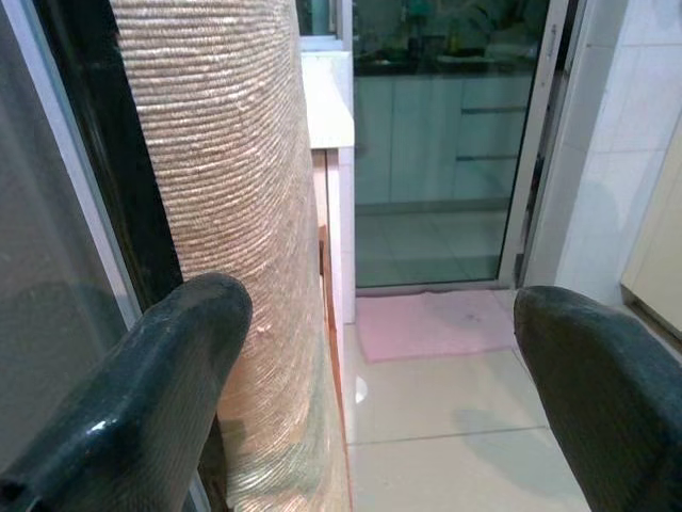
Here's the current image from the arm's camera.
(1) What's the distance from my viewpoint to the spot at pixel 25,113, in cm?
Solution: That's 9.9 cm.
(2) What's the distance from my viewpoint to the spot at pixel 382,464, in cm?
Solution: That's 94.7 cm.
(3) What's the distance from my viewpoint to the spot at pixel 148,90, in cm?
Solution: That's 9.1 cm.
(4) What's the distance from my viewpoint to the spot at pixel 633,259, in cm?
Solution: That's 120.7 cm.
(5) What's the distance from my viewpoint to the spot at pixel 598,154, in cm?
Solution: That's 108.2 cm.
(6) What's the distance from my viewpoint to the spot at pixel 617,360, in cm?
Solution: That's 6.7 cm.
